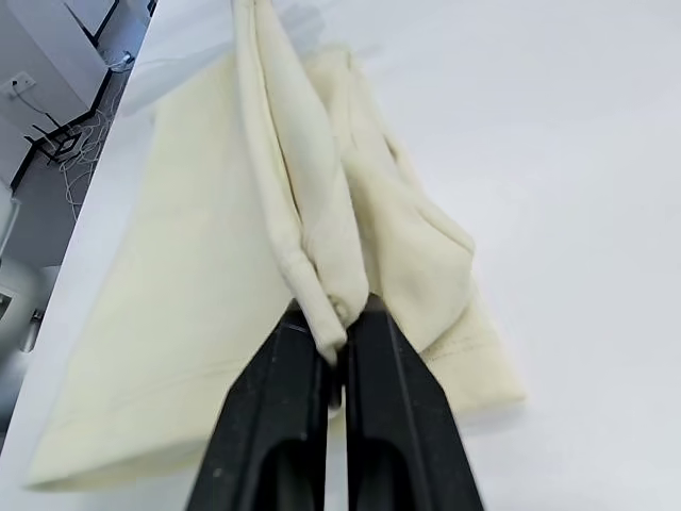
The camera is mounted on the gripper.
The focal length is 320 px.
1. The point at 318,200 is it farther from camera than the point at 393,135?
no
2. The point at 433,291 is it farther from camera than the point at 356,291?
yes
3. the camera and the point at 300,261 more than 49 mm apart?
yes
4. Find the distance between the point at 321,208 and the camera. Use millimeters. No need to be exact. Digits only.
89
